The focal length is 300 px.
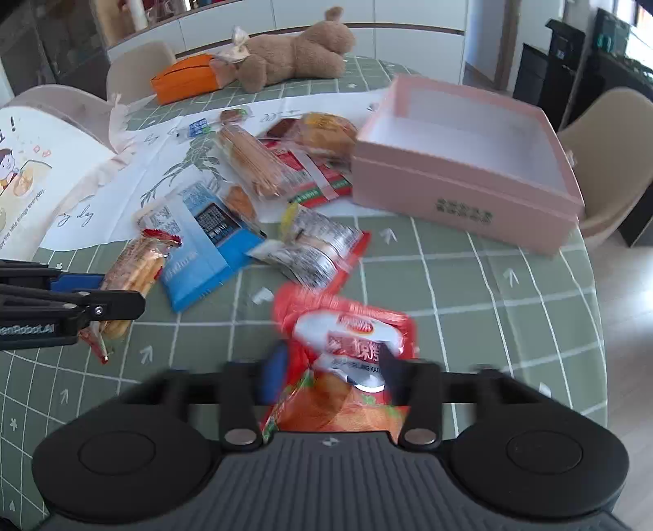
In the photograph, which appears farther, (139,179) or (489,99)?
(139,179)

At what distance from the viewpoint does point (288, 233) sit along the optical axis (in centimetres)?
24.5

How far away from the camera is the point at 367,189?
253 millimetres

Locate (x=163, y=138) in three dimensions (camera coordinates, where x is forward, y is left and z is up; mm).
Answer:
(401, 264, 217)

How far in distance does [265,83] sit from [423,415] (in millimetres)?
563

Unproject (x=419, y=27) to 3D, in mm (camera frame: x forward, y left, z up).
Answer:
(952, -394, 1069)

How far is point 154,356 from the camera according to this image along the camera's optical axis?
19.8cm

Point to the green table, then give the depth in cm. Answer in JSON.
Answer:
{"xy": [490, 294], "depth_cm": 21.0}

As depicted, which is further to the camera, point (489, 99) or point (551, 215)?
point (489, 99)

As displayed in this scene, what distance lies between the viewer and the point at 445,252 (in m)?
0.235

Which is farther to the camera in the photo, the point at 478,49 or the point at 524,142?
the point at 478,49

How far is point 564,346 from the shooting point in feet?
0.579

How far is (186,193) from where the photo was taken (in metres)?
0.277

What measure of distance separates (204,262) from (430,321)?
178 mm

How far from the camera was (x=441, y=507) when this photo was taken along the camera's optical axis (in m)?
0.036

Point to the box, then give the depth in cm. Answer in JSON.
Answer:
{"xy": [461, 192], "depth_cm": 21.6}

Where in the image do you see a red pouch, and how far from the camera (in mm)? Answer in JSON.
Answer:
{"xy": [347, 347], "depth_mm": 124}

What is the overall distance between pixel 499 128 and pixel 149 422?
1.413 ft

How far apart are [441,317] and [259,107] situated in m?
0.413

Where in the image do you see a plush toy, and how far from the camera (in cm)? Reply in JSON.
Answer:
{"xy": [294, 57], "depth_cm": 43.9}

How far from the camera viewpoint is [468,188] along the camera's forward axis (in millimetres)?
211
